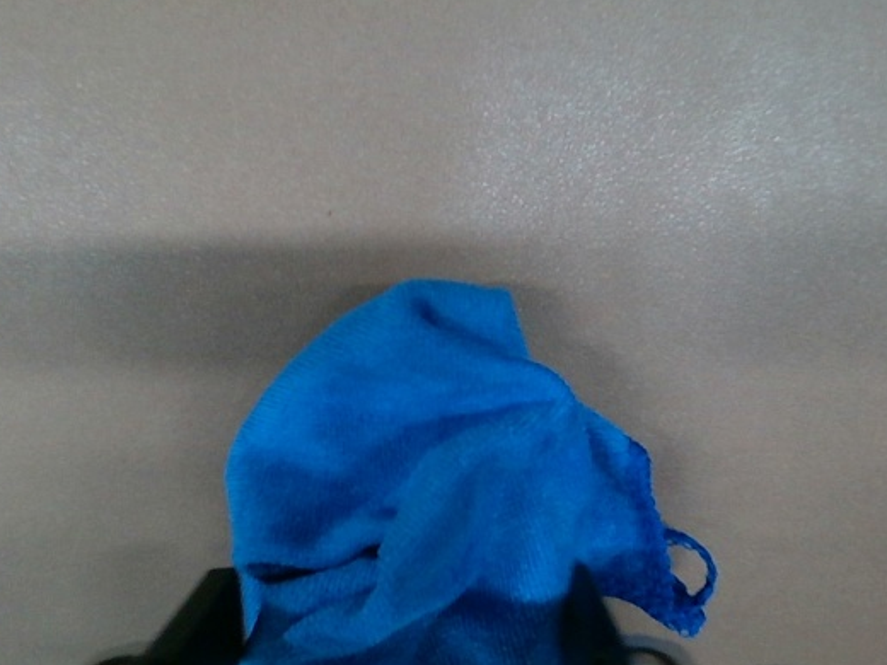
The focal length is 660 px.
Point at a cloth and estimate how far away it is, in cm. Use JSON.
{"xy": [422, 478], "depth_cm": 13.2}
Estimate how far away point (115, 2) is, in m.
0.132
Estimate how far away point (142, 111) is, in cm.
13.6
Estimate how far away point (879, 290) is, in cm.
13.8
